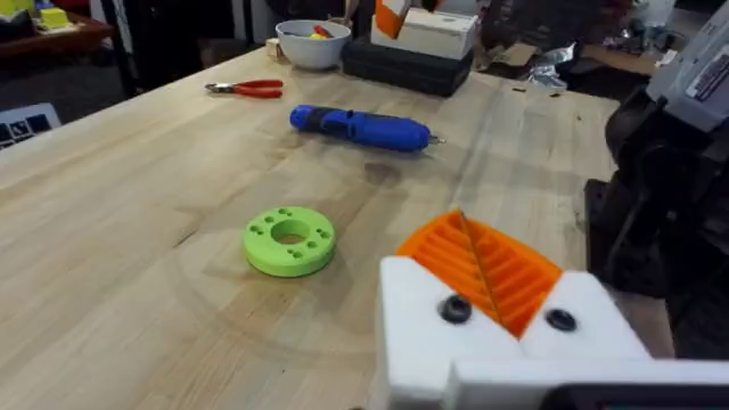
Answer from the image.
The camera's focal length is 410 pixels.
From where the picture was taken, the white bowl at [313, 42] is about 780 mm away.
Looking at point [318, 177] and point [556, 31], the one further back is point [556, 31].
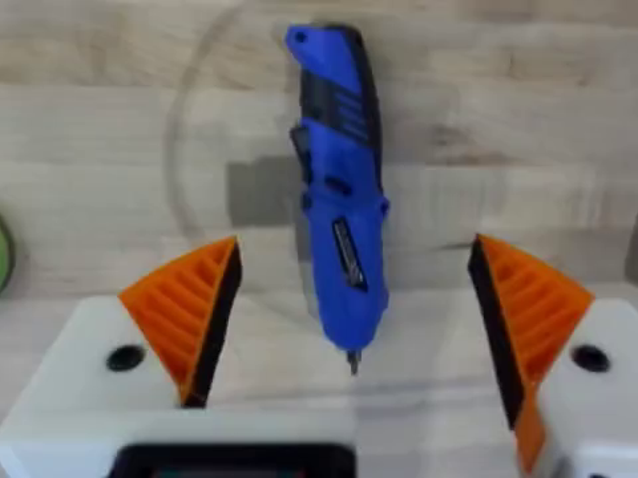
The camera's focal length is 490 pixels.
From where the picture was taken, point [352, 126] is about 276 mm away.
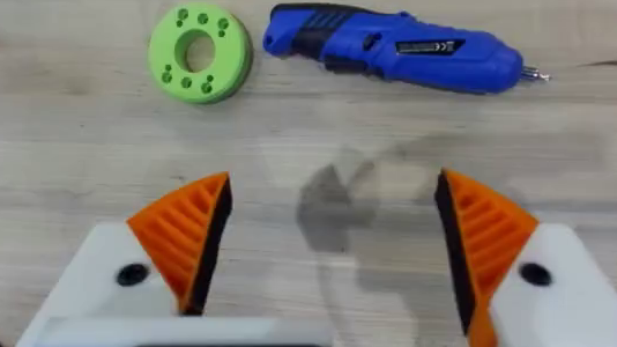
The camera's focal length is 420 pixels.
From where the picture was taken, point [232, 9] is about 379 mm away.
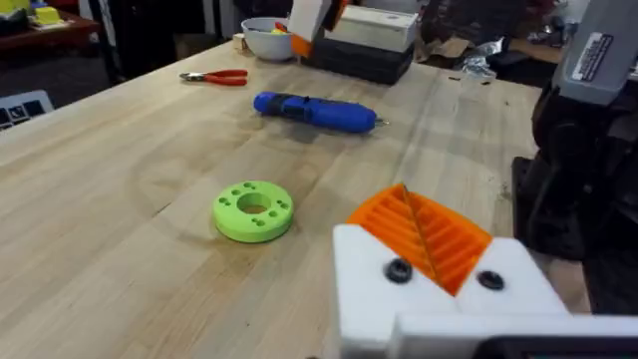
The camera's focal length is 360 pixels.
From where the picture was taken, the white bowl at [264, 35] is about 776 mm away.
